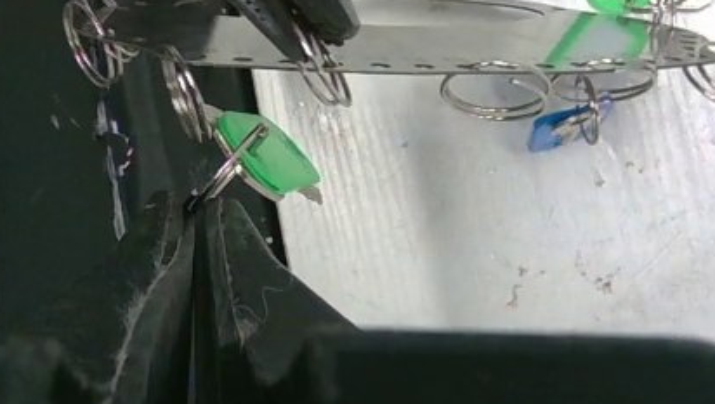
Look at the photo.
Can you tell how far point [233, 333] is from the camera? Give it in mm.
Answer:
About 80 millimeters.
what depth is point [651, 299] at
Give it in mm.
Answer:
About 272 millimeters.
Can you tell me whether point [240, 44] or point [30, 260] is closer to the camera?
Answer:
Point [240, 44].
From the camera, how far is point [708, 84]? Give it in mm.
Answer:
About 263 millimeters.
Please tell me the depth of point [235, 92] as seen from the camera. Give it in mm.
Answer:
About 293 millimeters.
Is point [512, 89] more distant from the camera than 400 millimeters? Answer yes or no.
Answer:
No.
